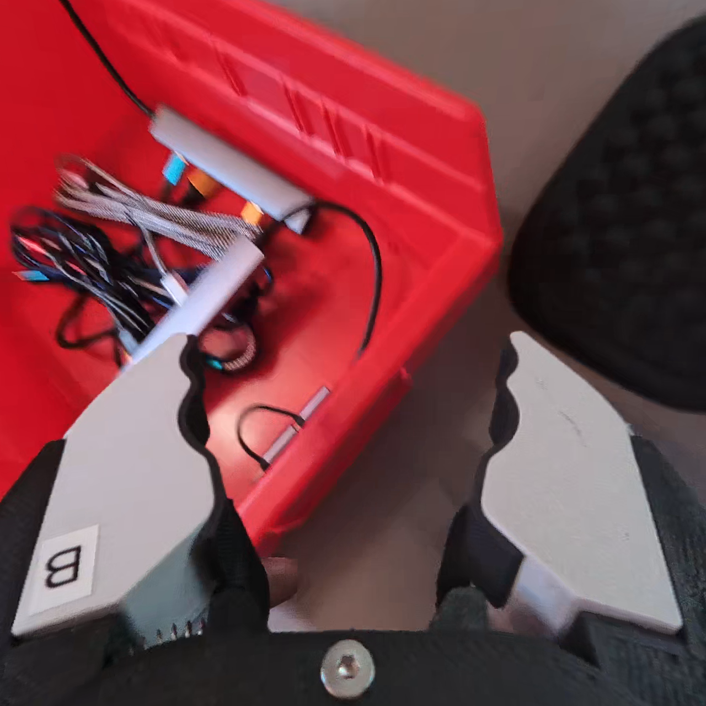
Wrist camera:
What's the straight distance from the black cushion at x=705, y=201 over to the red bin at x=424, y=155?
5.0in
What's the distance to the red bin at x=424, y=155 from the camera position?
6.1in
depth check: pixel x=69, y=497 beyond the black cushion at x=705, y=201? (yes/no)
no
